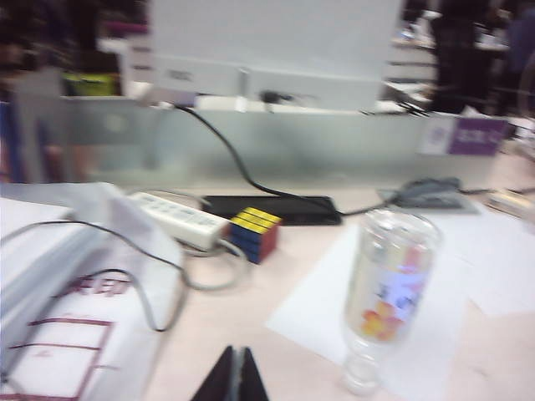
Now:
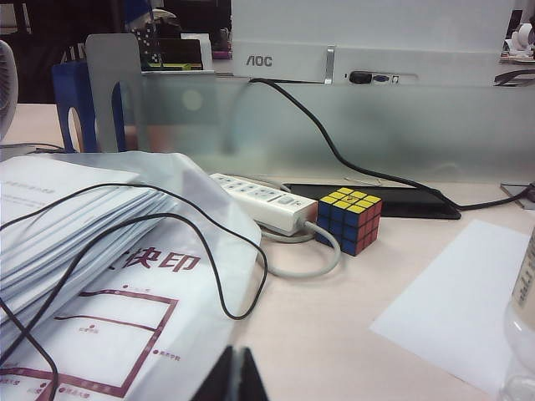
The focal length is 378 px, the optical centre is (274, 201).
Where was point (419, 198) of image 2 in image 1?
[312, 209]
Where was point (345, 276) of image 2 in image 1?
[250, 283]
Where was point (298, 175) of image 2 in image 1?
[217, 185]
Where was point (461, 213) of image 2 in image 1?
[344, 219]
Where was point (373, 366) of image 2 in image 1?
[264, 356]
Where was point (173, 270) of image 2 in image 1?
[107, 295]
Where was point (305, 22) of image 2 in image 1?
[218, 43]
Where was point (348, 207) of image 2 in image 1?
[252, 228]
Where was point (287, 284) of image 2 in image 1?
[203, 295]
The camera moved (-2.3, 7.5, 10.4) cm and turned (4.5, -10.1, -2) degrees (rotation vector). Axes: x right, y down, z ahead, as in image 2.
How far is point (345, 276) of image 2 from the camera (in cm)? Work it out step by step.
In image 1: (250, 283)
Lens distortion: small
With the camera's turn undone = (250, 283) rotated by (-4.5, 10.1, 2) degrees = (314, 315)
Parallax in y = 315 - 276 = 39 px
Pixels from centre = 315 - 201 = 114 px
Depth = (focal length · move down - pixels from centre · move ahead) / parallax = (378 · 7.5 - 114 · 10.4) / 39 = (2835 - 1185.6) / 39 = 1649.4 / 39 = 42.3 cm
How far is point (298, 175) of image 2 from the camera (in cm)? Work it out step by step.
In image 1: (217, 185)
Lens distortion: small
With the camera's turn undone = (217, 185) rotated by (-4.5, 10.1, 2) degrees = (284, 214)
Parallax in y = 214 - 175 = 39 px
Pixels from centre = 214 - 201 = 13 px
Depth = (focal length · move down - pixels from centre · move ahead) / parallax = (378 · 7.5 - 13 · 10.4) / 39 = (2835 - 135.2) / 39 = 2699.8 / 39 = 69.2 cm
